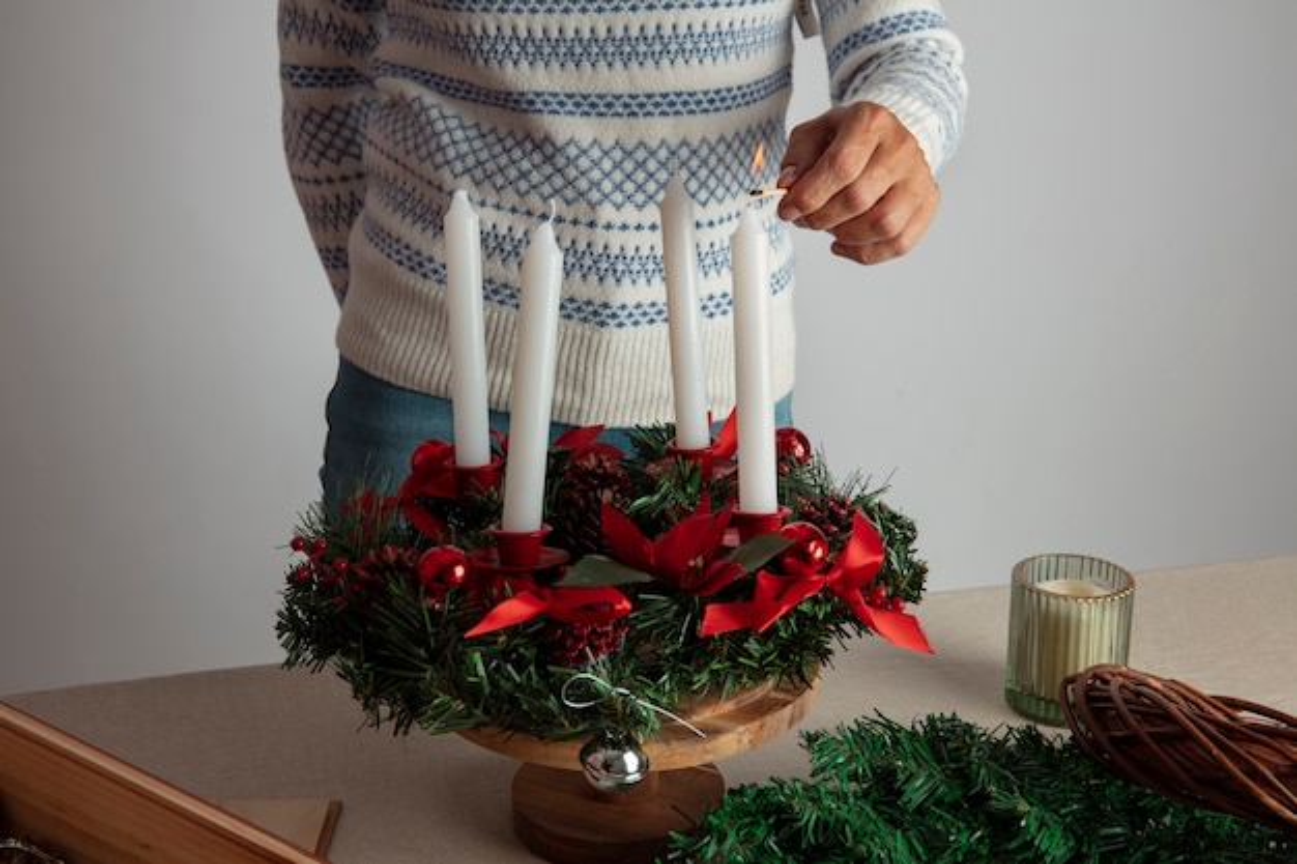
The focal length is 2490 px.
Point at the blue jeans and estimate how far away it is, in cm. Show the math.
Pixel: (398, 429)
Edges: (328, 438), (788, 405)
Size in the image = √((788 - 328)² + (438 - 405)²) = 461 px
Real size ≈ 37.6 cm
Depth = focal length · real size / size in the image = 2490 · 37.6 / 461 = 203.1 cm
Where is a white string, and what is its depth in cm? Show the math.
Pixel: (618, 693)
Edges: (564, 682), (705, 734)
Size in the image = √((705 - 564)² + (734 - 682)²) = 150 px
Real size ≈ 8.8 cm
Depth = focal length · real size / size in the image = 2490 · 8.8 / 150 = 146.1 cm
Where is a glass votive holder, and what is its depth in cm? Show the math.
Pixel: (1063, 626)
Edges: (1020, 713), (1099, 560)
Size in the image = √((1099 - 1020)² + (713 - 560)²) = 172 px
Real size ≈ 12.5 cm
Depth = focal length · real size / size in the image = 2490 · 12.5 / 172 = 181.0 cm
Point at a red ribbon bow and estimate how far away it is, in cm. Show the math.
Pixel: (833, 581)
Edges: (707, 608), (912, 616)
Size in the image = √((912 - 707)² + (616 - 608)²) = 205 px
Real size ≈ 12.4 cm
Depth = focal length · real size / size in the image = 2490 · 12.4 / 205 = 150.6 cm
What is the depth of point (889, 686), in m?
1.863
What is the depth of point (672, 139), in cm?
192.0
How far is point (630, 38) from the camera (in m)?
1.893
